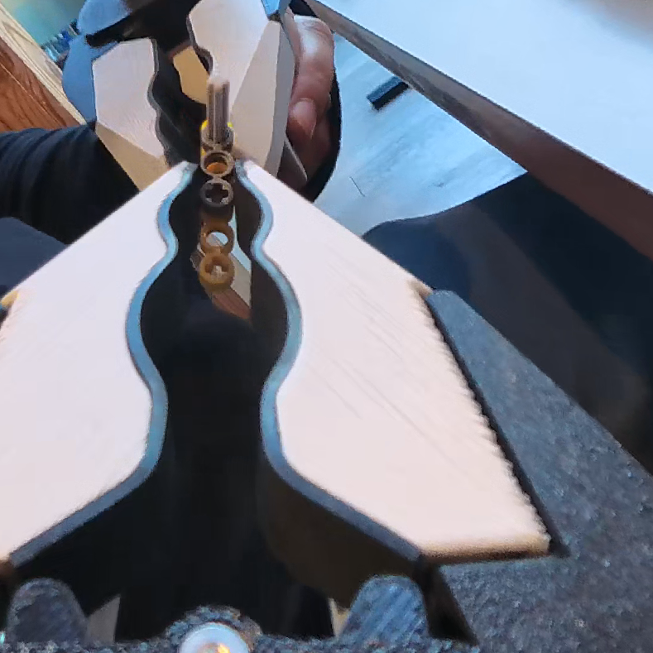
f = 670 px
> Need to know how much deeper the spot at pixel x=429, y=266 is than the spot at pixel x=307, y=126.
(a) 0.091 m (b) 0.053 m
(a)
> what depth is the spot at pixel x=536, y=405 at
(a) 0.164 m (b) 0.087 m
(b)
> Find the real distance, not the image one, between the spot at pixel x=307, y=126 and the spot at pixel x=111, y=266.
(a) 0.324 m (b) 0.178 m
(b)
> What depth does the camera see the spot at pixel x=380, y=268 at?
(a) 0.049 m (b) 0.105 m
(b)
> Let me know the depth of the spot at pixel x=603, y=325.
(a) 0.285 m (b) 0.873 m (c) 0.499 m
(a)
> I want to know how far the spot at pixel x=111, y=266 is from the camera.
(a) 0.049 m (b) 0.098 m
(b)
